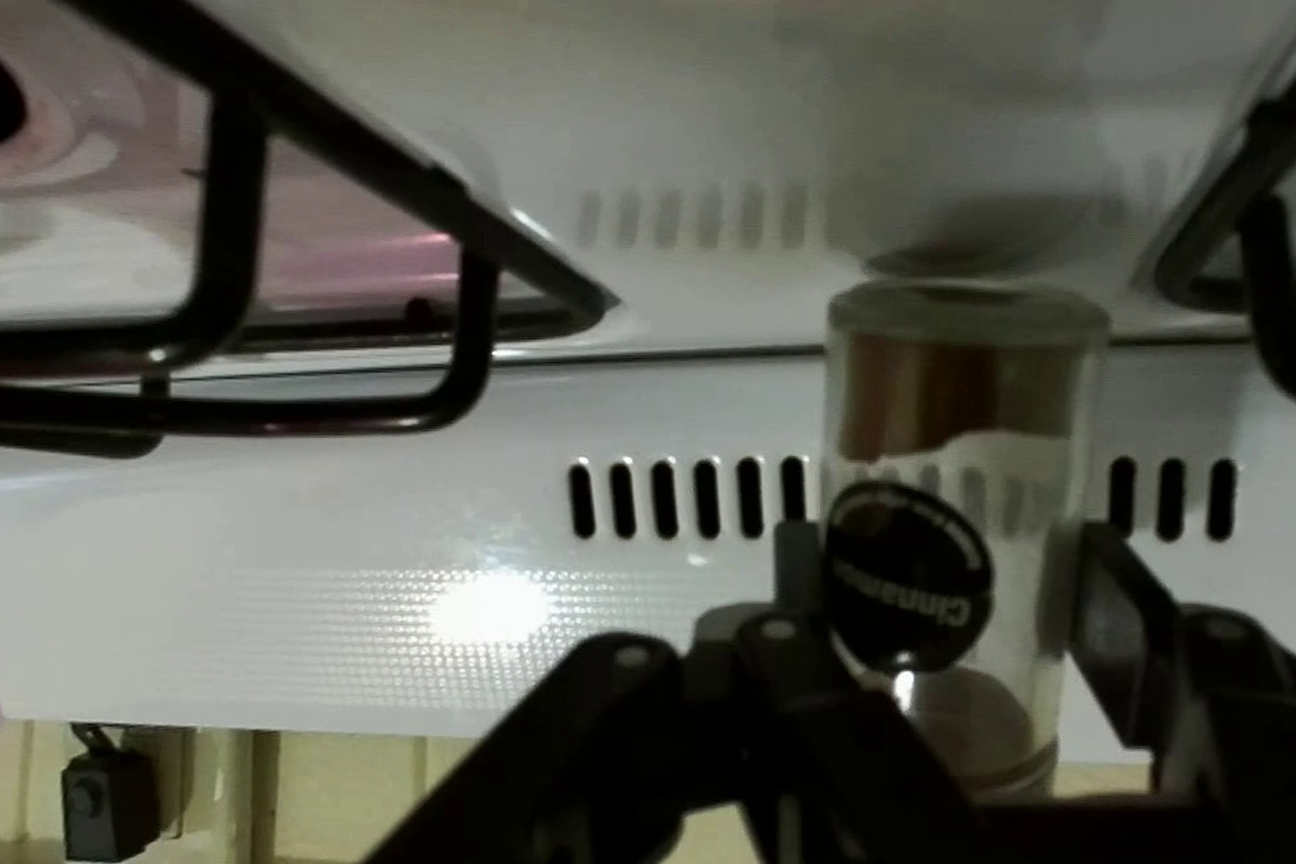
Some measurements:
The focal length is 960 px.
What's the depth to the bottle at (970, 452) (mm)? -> Around 138 mm
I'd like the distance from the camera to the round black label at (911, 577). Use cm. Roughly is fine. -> Around 14 cm
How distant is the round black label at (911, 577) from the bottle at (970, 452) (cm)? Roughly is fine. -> Around 2 cm
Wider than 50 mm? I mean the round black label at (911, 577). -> No
